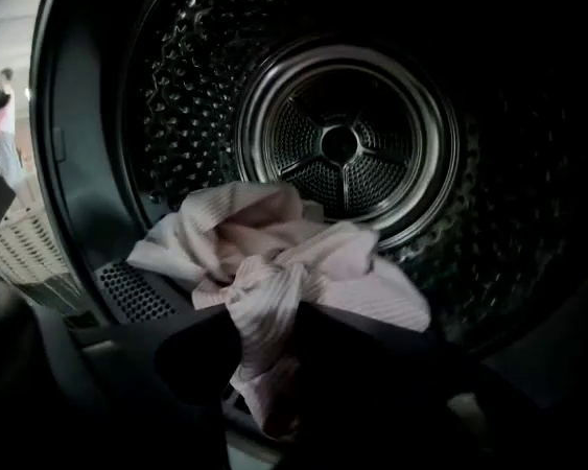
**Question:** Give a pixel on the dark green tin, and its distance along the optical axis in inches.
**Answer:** dark green tin not found

**Question:** Next, the distance between the point at (170,165) and the washing machine at (346,146). No need to be exact.
**Answer:** 15 inches

